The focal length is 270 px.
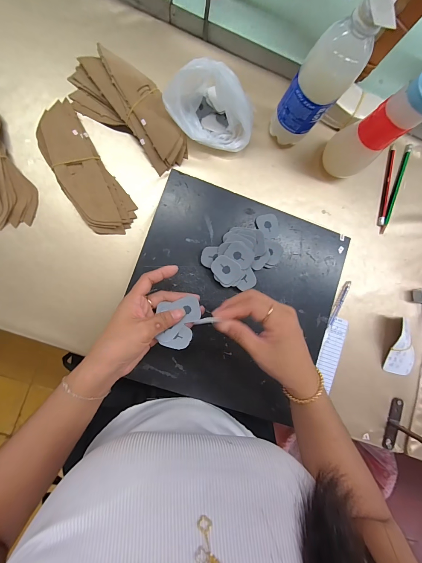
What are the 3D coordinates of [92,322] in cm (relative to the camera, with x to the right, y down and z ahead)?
(-17.4, 5.9, 39.7)

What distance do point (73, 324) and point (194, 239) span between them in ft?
0.70

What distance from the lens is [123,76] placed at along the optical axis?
14.64 inches

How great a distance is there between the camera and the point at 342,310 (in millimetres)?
458

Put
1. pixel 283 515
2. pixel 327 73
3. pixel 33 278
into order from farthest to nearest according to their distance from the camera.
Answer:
pixel 33 278 → pixel 327 73 → pixel 283 515

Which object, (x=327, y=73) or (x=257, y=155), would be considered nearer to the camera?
(x=327, y=73)

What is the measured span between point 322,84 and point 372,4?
80 millimetres

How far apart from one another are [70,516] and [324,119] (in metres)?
0.58

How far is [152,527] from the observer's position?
0.19 meters

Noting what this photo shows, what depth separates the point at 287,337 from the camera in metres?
0.28

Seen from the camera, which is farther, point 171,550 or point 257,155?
point 257,155

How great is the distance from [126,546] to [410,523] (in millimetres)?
1733

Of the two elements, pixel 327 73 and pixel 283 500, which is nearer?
pixel 283 500

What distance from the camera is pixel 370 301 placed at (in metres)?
0.46

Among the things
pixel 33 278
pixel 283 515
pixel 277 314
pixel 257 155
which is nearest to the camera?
pixel 283 515

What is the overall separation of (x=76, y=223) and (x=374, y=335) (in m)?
0.51

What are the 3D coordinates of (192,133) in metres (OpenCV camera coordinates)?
(-0.027, -0.215, 0.383)

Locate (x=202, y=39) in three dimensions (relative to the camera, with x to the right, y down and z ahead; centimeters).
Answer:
(-1.3, -39.3, 42.4)

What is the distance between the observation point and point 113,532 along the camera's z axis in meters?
0.18

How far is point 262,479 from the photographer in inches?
8.96

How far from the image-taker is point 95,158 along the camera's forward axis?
0.38m

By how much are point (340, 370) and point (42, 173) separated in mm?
559

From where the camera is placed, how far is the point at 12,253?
377mm
